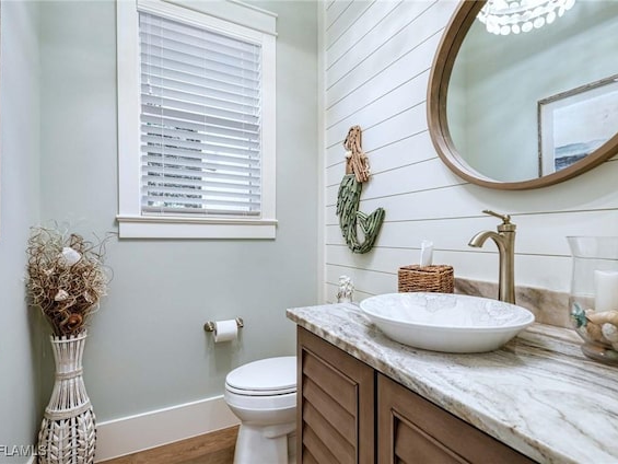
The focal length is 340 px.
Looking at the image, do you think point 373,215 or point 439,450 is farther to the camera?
point 373,215

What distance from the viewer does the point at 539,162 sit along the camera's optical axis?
0.98m

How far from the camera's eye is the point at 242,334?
6.71 ft

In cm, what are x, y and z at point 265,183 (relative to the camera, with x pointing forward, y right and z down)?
(210, -27, -30)

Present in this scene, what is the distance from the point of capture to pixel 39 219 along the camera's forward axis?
1622 mm

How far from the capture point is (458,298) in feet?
3.40

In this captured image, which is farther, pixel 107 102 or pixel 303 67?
pixel 303 67

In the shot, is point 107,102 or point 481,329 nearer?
point 481,329

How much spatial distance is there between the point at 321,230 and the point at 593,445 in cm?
187

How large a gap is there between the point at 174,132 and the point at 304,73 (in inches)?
36.8

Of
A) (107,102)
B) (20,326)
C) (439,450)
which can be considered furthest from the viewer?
(107,102)

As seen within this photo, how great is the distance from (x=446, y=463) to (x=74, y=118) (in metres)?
2.02

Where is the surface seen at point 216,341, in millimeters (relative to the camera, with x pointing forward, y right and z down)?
(1928, -523, 622)

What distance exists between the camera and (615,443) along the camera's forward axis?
16.5 inches

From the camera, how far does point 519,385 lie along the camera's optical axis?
595 mm

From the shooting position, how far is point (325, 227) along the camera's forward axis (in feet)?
7.28

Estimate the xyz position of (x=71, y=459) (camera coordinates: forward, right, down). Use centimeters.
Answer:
(151, -103, 99)

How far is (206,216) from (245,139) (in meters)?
0.53

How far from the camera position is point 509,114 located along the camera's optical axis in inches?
43.0

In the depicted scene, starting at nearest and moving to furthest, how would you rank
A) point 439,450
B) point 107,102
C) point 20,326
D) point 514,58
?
point 439,450 → point 514,58 → point 20,326 → point 107,102

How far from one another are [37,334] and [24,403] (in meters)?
0.31

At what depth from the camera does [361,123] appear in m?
1.81

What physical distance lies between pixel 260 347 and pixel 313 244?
726 mm
